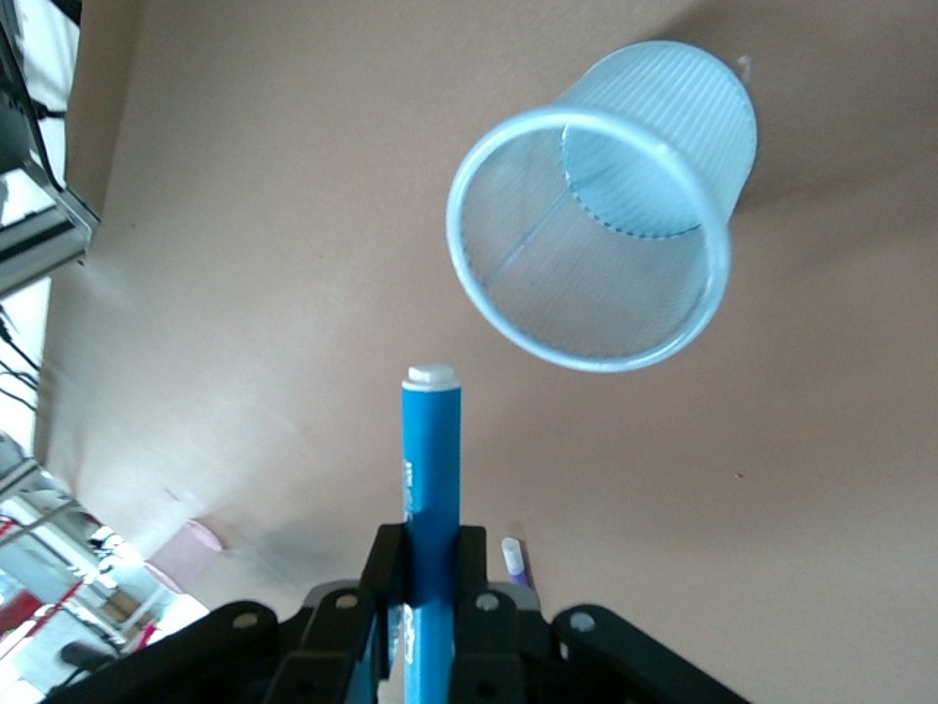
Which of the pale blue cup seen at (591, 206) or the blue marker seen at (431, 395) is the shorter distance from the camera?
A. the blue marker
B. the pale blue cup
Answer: A
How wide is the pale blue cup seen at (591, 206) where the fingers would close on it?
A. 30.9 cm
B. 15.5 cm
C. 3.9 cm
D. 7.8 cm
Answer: D
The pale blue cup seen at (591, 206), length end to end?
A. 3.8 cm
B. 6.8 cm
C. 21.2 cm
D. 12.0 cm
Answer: D
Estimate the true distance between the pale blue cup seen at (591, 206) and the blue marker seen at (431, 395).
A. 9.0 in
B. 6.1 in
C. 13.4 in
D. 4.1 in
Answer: B
